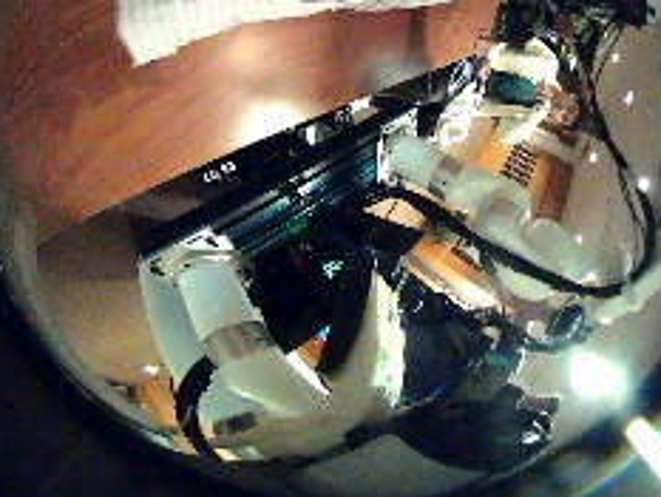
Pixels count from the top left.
camera depth of pixel x=304, y=217 (cm): 43
camera depth of pixel x=529, y=163 (cm): 410
camera depth of pixel x=458, y=109 (cm): 65
camera depth of pixel x=270, y=75 (cm): 14
